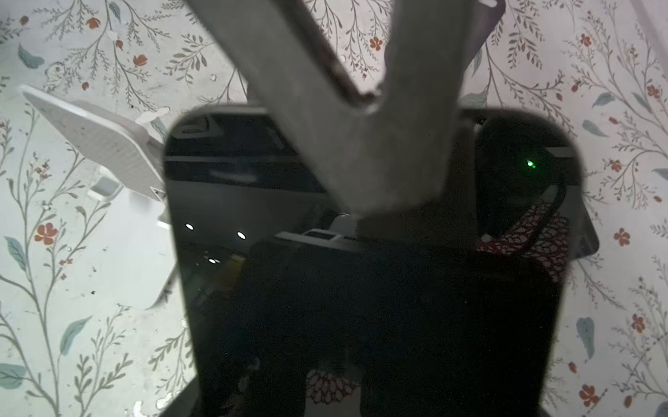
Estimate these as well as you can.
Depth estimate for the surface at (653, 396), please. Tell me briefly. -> Approximately 271 mm.
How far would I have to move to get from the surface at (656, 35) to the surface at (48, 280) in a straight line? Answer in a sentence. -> They're about 672 mm apart.
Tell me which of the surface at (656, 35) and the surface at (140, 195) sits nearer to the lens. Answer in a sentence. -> That would be the surface at (140, 195).
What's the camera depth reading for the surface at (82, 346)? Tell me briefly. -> About 258 mm from the camera.
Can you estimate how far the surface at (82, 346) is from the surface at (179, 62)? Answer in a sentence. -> I get 233 mm.
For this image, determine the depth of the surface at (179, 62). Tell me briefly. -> Roughly 309 mm.
